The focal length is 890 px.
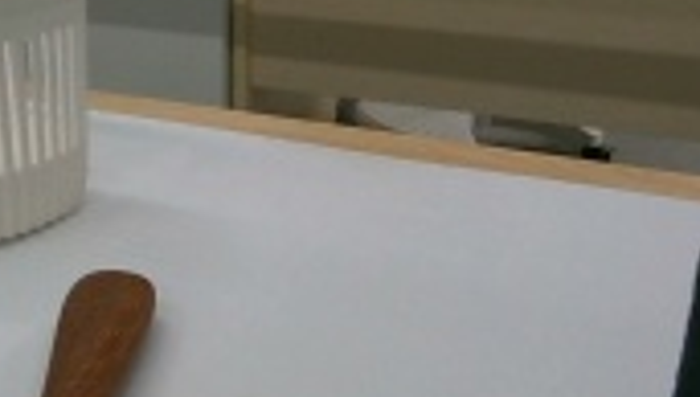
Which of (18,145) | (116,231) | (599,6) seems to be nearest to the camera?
(18,145)

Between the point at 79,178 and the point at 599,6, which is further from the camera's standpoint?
the point at 599,6

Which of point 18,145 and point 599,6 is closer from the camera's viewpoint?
point 18,145

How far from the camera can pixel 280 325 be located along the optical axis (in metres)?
0.304

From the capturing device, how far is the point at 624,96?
146.1 centimetres

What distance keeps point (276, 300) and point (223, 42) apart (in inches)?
51.55

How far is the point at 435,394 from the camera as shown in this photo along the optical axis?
0.895 ft

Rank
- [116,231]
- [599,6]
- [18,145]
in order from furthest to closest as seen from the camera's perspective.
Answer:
[599,6], [116,231], [18,145]

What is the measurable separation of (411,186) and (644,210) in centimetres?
10.1

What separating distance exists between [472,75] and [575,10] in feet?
0.602

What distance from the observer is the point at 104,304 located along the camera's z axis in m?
0.276

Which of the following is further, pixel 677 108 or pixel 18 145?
pixel 677 108

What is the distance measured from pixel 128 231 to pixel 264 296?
0.078 metres

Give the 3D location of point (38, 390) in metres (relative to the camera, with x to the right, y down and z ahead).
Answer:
(-0.094, 0.058, 0.257)

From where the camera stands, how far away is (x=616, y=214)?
40.7 cm

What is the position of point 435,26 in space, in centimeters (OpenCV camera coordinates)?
(13.3, -27.7, 149.2)

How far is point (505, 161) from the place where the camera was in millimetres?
527

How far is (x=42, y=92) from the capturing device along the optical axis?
0.335 m

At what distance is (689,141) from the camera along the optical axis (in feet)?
4.798

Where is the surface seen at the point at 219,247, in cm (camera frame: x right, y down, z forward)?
(-5.3, 2.0, 35.4)

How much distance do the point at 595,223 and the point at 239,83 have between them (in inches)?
49.65

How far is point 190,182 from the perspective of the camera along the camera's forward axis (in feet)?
1.363

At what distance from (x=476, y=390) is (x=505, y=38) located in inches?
49.30
